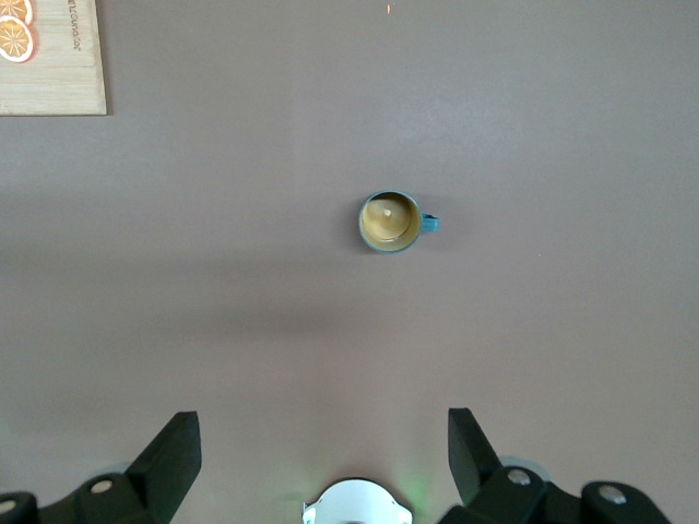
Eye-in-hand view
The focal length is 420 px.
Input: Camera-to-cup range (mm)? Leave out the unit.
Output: 631
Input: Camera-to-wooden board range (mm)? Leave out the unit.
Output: 608
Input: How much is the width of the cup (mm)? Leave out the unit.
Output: 92
